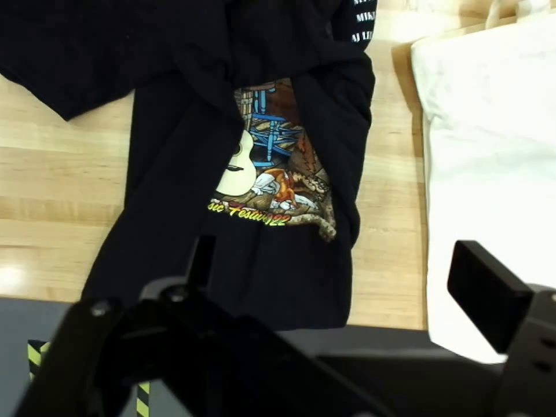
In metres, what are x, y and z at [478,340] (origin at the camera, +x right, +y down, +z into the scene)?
(0.231, 0.152, 0.500)

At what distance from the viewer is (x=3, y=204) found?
430mm

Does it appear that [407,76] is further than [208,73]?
Yes

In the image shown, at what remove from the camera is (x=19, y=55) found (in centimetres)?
37.0

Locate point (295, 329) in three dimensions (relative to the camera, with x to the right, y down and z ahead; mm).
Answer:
(20, 138, 482)

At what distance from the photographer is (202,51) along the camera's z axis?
346mm

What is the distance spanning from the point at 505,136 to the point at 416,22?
0.136m

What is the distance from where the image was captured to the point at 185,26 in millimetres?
346

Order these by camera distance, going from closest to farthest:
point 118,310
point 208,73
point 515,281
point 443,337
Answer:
point 118,310 < point 515,281 < point 208,73 < point 443,337

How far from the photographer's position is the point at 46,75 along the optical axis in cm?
37.5

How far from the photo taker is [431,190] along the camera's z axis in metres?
0.434

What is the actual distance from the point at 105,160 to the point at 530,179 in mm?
427

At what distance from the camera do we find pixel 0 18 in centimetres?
36.1

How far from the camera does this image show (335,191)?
1.294 feet

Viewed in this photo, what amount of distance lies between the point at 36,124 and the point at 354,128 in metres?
0.303

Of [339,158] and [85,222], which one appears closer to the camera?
[339,158]

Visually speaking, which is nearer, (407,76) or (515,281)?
(515,281)

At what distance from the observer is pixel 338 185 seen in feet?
1.257

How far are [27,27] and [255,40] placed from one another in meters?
0.201

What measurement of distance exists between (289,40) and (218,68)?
0.066 meters

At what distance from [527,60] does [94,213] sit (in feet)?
1.447

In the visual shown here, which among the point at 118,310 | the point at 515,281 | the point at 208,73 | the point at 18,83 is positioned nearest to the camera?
the point at 118,310

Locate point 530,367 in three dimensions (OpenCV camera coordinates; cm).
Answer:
(4.9, 3.1, 8.5)
